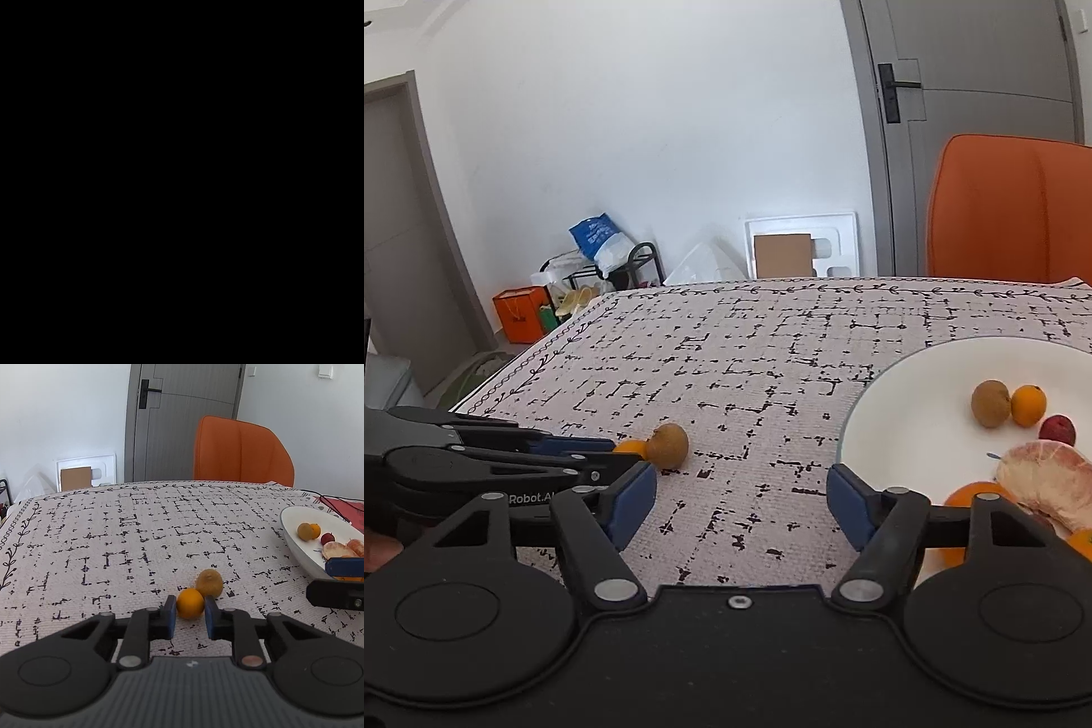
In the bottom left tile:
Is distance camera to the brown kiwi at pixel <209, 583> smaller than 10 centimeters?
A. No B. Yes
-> A
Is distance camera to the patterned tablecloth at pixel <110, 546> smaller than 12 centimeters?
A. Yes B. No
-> B
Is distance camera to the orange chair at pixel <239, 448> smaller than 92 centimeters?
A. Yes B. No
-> A
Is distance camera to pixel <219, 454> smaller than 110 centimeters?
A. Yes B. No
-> A
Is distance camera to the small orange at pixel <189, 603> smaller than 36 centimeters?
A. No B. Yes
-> B
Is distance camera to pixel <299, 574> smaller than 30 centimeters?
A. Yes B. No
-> A
